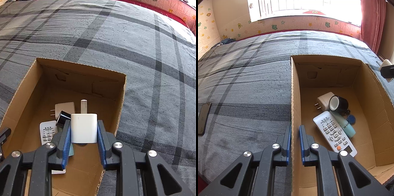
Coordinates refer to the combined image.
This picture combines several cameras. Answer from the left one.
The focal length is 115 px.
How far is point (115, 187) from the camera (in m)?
0.204
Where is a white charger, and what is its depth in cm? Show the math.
Pixel: (84, 128)
Endpoints: (71, 121), (97, 121)
Size in the image = 97 − 71 = 26 px
Actual size ≈ 2.4 cm
Distance = focal length × actual size / size in the image = 115 × 2.4 / 26 = 10.6 cm
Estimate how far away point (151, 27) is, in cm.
45.8
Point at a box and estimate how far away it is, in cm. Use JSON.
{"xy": [80, 66], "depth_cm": 23.7}
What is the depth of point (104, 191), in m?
0.200
